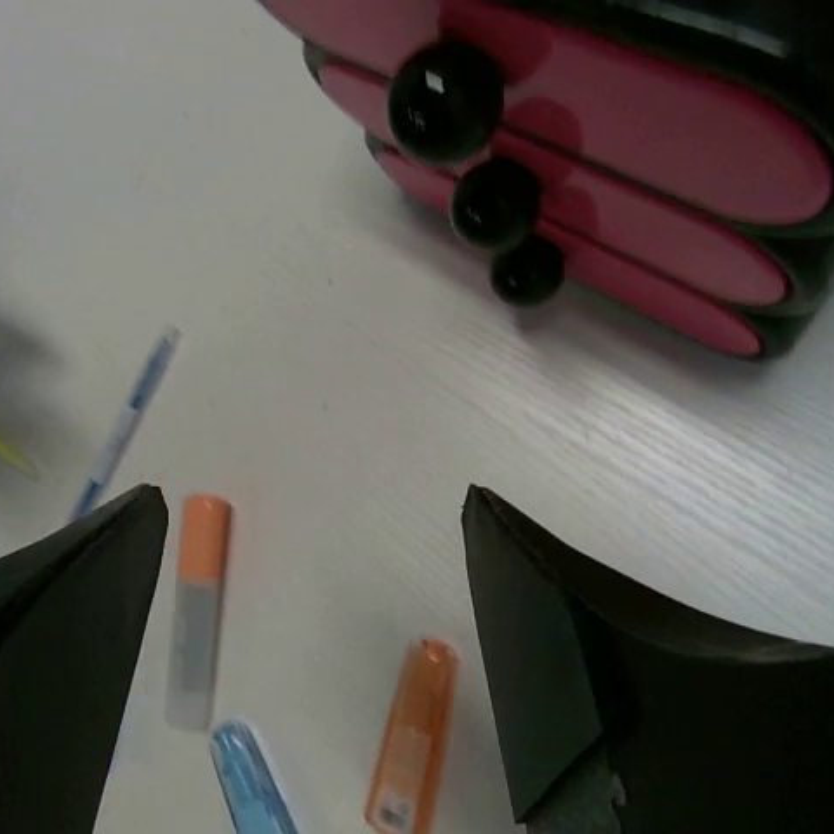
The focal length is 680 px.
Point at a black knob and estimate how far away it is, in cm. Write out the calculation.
Pixel: (449, 87)
Endpoints: (388, 102), (503, 102)
Apparent size = 503 − 388 = 115 px
True size ≈ 2.9 cm
Distance = focal length × true size ÷ apparent size = 680 × 2.9 ÷ 115 = 17.1 cm
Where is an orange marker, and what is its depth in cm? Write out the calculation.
Pixel: (414, 746)
Endpoints: (384, 732), (446, 744)
Apparent size = √((446 − 384)² + (744 − 732)²) = 63 px
True size ≈ 2.7 cm
Distance = focal length × true size ÷ apparent size = 680 × 2.7 ÷ 63 = 29.1 cm
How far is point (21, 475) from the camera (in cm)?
43.8
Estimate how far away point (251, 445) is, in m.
0.365
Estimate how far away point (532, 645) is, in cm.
10.1
